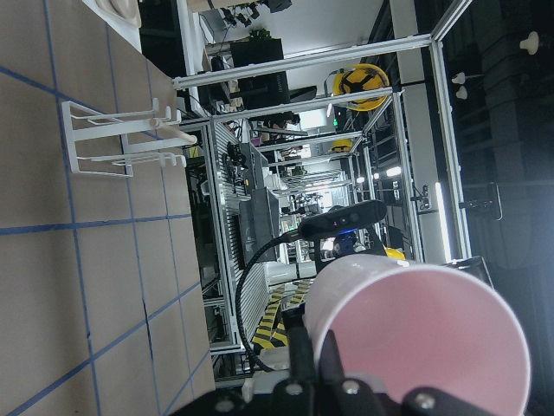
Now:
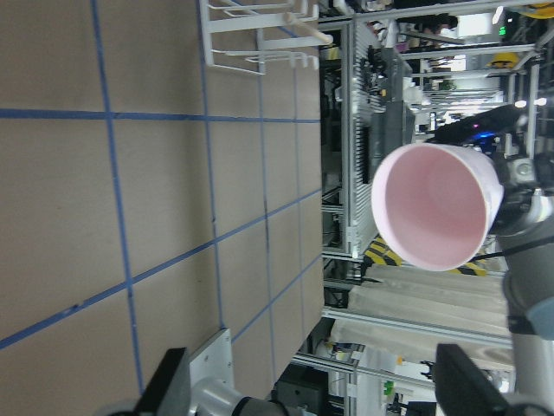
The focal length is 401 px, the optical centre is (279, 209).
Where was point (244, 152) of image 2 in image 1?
[117, 255]
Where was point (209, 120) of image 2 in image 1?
[78, 227]
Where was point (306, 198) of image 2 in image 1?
[187, 294]
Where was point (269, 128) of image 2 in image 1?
[142, 228]
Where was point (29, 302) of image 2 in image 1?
out of view
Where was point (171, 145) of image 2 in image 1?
[35, 259]
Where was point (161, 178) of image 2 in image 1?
[24, 298]
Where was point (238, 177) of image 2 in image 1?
[113, 283]
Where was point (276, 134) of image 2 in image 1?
[150, 233]
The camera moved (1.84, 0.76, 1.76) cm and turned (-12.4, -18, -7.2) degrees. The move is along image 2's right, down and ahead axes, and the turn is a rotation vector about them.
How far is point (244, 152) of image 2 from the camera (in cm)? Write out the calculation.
Match in image 1: (117, 255)
Lens distortion: small
Corrected for the turn = (117, 255) rotated by (12.4, 18, 7.2) degrees = (252, 156)
Parallax in x = 252 − 244 = 8 px, too small to triangulate
Estimated depth ≈ 90.2 cm
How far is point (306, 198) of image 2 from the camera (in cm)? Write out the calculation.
Match in image 1: (187, 294)
Lens distortion: small
Corrected for the turn = (187, 294) rotated by (12.4, 18, 7.2) degrees = (311, 201)
Parallax in x = 311 − 306 = 5 px, too small to triangulate
Estimated depth ≈ 131.3 cm
